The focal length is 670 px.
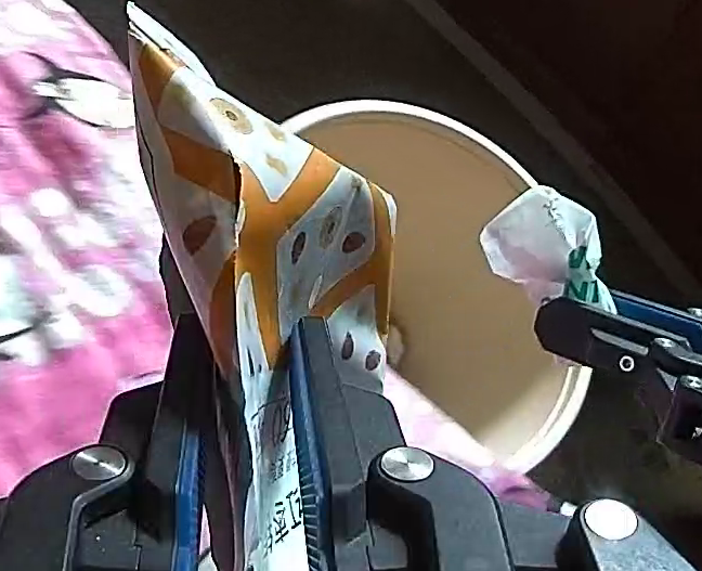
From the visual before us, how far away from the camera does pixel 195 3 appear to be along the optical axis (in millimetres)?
1040

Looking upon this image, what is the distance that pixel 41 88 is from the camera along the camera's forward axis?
0.887 feet

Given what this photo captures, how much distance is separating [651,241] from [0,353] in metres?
1.133

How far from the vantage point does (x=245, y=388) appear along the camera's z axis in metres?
0.102

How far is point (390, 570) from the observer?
0.246 ft

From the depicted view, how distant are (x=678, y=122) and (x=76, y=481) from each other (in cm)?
109.0

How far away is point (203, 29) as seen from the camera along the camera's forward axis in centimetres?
102.5

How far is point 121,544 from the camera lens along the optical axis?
0.239 feet

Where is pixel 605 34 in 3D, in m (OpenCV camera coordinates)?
(0.422, -0.384, 0.969)

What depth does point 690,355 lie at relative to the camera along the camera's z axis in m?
0.177

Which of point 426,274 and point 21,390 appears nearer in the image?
point 21,390

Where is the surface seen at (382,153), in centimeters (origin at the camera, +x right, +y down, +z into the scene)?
(2.4, -9.6, 48.3)

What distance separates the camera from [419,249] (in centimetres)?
57.3

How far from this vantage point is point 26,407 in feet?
0.723

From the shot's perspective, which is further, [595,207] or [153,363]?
[595,207]

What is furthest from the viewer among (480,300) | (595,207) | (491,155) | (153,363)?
(595,207)

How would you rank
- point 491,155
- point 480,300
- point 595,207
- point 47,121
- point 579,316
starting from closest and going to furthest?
point 579,316 → point 47,121 → point 491,155 → point 480,300 → point 595,207

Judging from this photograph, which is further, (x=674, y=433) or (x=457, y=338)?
(x=457, y=338)

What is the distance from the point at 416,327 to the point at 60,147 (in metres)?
0.429

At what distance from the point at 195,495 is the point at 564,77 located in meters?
1.132

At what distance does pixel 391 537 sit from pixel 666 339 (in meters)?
0.142

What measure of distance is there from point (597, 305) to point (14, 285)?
21.4 centimetres

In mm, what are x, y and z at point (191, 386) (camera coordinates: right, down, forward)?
(-24, 16, 99)
